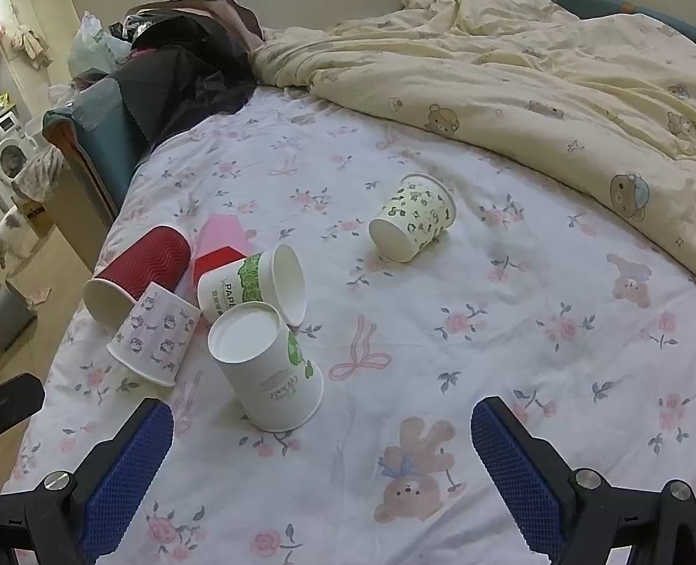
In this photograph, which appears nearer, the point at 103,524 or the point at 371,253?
the point at 103,524

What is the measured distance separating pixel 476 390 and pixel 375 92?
1.729 ft

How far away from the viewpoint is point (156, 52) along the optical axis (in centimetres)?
77.3

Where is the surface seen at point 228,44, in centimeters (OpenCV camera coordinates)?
(-37.6, -79.3, 101.7)

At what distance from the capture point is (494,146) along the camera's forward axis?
45.7 cm

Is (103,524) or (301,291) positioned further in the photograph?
(301,291)

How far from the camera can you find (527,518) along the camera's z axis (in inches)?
2.80

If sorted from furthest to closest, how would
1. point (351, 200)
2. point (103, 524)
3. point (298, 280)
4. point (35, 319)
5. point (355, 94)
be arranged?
1. point (35, 319)
2. point (355, 94)
3. point (351, 200)
4. point (298, 280)
5. point (103, 524)

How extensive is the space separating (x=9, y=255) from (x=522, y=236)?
2.36m

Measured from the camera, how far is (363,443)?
252 mm

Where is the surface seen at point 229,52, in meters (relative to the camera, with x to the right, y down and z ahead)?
(-0.372, -0.758, 1.021)

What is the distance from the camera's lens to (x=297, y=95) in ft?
2.66

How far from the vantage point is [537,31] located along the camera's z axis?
709 millimetres

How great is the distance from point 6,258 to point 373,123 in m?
2.12

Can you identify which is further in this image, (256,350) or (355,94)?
(355,94)

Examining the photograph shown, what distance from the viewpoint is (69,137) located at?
1.526 ft

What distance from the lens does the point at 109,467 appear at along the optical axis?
0.223 feet

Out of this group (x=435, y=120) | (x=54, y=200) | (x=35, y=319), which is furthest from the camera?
(x=35, y=319)

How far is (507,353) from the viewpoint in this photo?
0.929 feet

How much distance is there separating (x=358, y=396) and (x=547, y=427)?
5.81 inches

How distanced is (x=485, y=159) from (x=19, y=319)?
1720 millimetres

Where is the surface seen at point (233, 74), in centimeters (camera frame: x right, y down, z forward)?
(-35.5, -67.4, 104.0)

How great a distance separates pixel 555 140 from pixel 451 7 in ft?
3.17
